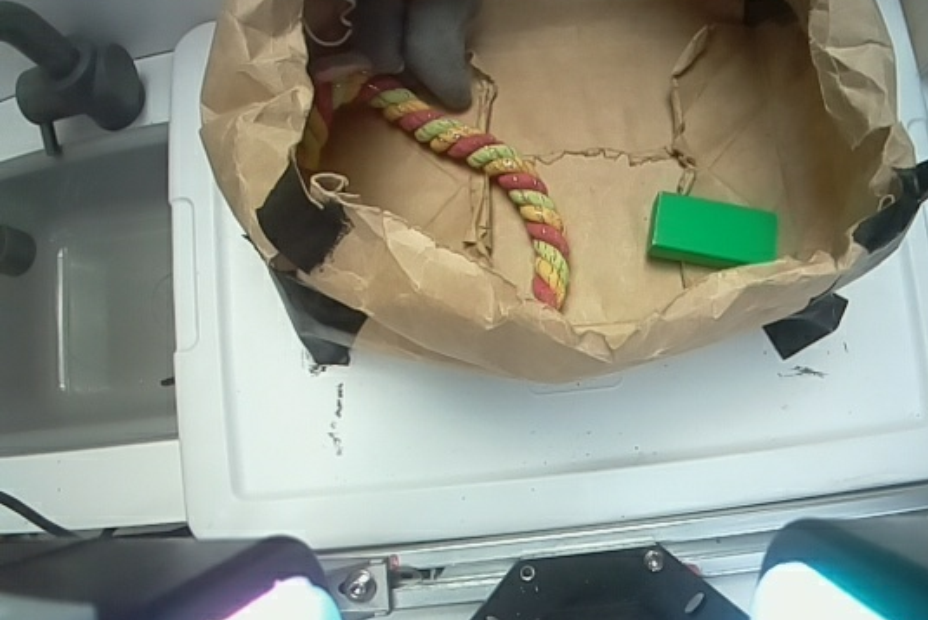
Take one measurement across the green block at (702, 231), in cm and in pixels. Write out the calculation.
Real size: about 6.4 cm
Endpoints: (651, 223), (777, 244)
Size in the image = sqrt((777 - 651)^2 + (244 - 223)^2) = 128 px
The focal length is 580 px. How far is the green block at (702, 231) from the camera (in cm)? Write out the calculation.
Distance from the camera = focal length * real size / size in the image = 580 * 6.4 / 128 = 29.0 cm
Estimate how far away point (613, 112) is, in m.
0.301
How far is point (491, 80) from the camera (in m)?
0.299
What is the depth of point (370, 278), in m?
0.179
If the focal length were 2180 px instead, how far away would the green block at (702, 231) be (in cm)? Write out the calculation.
Distance from the camera = focal length * real size / size in the image = 2180 * 6.4 / 128 = 109.0 cm
